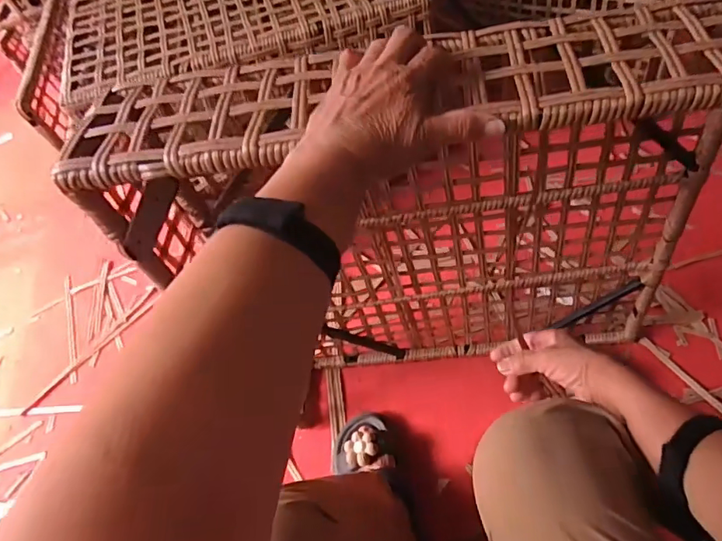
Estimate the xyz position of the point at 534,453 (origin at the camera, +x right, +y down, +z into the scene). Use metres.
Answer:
(0.140, 0.146, 0.385)

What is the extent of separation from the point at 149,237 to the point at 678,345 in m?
0.899

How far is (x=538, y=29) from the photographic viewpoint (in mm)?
418

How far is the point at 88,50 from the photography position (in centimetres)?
92.3

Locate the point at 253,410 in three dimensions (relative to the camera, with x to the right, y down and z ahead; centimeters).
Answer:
(-4.1, 5.6, 20.8)

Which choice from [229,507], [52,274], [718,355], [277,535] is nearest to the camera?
[229,507]

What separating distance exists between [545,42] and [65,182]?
0.419 metres

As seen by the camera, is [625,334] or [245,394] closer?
[245,394]

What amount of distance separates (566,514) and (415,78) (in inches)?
13.33

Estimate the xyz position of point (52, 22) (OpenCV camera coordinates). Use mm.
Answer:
(-629, -517, 1095)

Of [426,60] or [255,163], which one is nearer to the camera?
[426,60]

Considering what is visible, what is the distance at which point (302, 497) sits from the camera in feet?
1.382

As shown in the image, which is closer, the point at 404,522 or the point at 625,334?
the point at 404,522

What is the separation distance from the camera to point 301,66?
1.501 ft

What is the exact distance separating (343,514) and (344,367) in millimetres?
516

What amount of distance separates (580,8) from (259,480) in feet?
4.526

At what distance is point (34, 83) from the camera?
96.5 cm

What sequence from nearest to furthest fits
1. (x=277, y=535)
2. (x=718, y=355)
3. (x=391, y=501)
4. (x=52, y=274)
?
(x=277, y=535) < (x=391, y=501) < (x=718, y=355) < (x=52, y=274)

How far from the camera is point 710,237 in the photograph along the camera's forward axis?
1000 mm

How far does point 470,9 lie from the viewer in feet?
4.484

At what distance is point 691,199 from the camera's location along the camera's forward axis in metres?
0.588

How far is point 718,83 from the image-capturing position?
331mm

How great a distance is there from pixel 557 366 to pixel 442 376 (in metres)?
0.445
